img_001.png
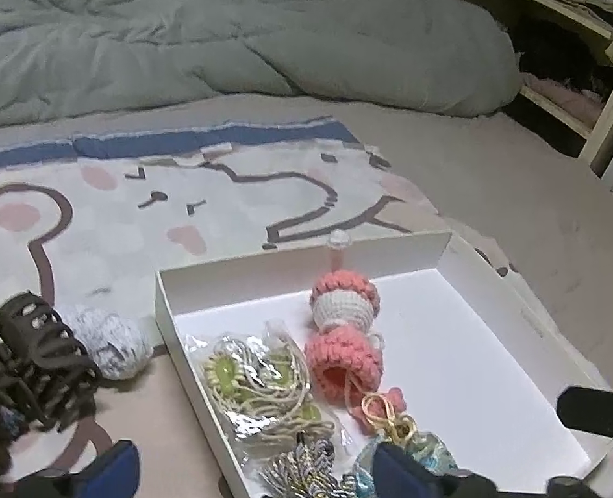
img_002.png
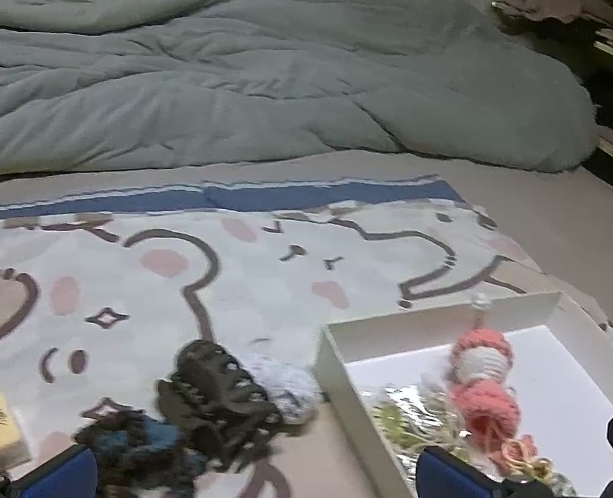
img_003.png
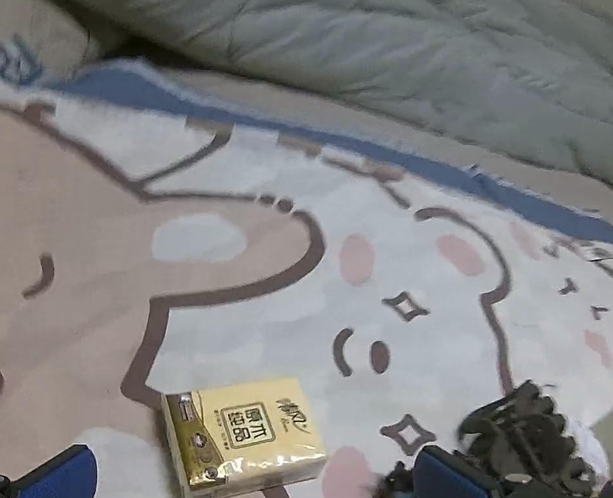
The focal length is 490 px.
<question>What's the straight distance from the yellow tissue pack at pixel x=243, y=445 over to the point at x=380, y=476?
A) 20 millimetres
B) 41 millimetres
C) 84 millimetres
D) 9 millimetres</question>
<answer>C</answer>
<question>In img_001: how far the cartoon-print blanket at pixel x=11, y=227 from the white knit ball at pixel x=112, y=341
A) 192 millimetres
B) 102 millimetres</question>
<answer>A</answer>
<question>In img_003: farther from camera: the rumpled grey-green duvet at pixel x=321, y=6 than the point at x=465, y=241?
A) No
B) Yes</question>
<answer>B</answer>
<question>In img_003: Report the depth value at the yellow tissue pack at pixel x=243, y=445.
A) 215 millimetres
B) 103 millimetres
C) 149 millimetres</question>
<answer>A</answer>
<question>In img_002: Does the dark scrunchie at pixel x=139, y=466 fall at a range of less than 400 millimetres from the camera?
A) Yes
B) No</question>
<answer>A</answer>
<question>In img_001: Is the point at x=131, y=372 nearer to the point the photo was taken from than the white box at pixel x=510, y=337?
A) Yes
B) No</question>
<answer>A</answer>
